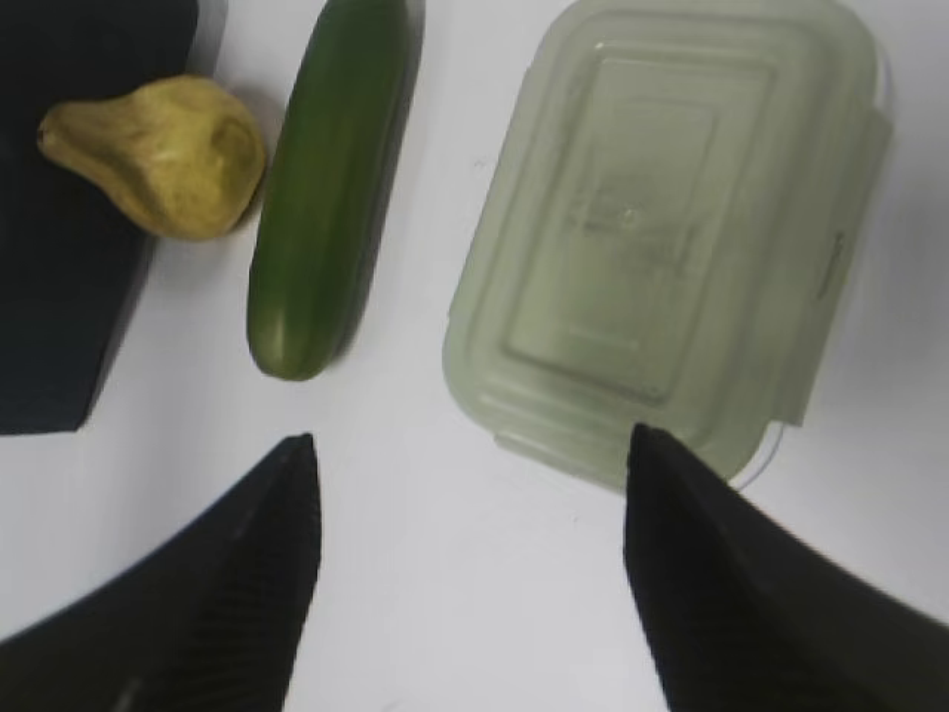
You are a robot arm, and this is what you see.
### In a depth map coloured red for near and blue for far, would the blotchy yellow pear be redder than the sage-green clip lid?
no

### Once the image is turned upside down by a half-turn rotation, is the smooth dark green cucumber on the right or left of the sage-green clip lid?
right

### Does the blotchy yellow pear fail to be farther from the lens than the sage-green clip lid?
no

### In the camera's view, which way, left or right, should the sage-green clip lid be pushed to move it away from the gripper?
right

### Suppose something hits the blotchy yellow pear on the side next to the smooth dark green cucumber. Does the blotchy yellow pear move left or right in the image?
left

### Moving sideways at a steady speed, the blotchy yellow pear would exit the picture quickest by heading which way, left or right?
left

